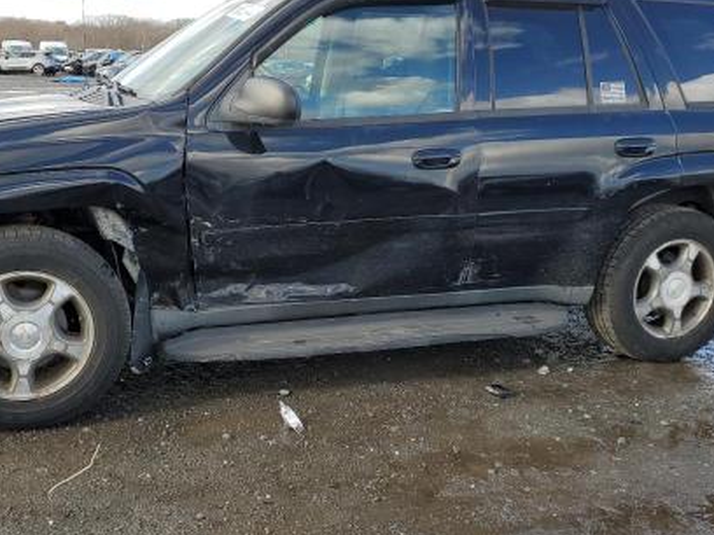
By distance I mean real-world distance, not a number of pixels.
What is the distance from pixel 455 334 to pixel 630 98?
60.9 inches

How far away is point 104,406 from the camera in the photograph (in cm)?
411

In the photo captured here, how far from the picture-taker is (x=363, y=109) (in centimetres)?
417

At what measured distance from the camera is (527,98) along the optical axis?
449 cm

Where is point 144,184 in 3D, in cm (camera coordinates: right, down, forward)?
(-90, -35, 379)

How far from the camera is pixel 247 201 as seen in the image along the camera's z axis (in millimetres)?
3943

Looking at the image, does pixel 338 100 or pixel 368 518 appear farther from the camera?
pixel 338 100

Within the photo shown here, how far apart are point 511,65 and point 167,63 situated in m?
1.70

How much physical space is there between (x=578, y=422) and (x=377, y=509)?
1304 millimetres

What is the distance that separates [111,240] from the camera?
3857 millimetres

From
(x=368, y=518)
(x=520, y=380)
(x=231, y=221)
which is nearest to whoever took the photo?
(x=368, y=518)

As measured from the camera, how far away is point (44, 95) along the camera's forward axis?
4.61m

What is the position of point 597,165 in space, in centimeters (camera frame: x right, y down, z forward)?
(119, -51, 457)

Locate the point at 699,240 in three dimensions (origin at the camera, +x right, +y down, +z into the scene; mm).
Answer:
(1810, -144, 4926)

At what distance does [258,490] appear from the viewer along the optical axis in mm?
3436

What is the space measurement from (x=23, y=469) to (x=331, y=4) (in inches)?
95.3

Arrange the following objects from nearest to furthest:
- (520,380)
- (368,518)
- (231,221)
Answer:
1. (368,518)
2. (231,221)
3. (520,380)

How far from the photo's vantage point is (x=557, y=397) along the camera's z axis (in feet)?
14.8

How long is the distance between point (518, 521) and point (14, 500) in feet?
6.01

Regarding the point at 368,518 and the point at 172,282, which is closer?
the point at 368,518

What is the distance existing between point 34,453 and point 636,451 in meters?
2.52

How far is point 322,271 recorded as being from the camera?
164 inches

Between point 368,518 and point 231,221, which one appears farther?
point 231,221
